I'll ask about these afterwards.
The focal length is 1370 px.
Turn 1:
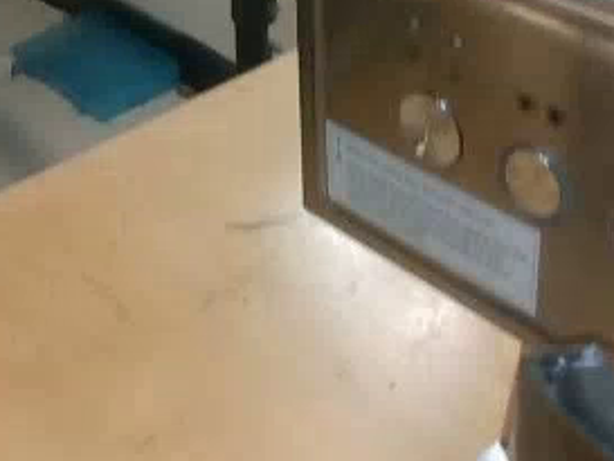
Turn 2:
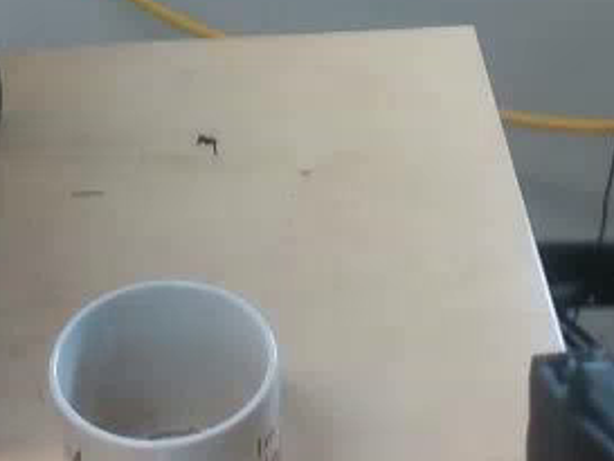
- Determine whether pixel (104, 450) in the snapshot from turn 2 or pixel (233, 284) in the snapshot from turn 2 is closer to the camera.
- Pixel (104, 450) in the snapshot from turn 2.
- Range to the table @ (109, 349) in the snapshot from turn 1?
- 67.3 cm.
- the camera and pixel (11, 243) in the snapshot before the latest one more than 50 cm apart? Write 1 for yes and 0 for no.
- 1
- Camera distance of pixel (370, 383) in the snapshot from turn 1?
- Close to 65.2 cm.
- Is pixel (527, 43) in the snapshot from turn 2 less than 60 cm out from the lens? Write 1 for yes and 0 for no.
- 0
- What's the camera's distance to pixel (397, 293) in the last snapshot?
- It's roughly 65.0 cm from the lens.
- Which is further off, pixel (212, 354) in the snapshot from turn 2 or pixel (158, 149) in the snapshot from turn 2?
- Pixel (158, 149) in the snapshot from turn 2 is the farther one.
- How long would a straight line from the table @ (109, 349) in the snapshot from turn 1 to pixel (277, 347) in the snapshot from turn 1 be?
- It's about 8.3 cm.
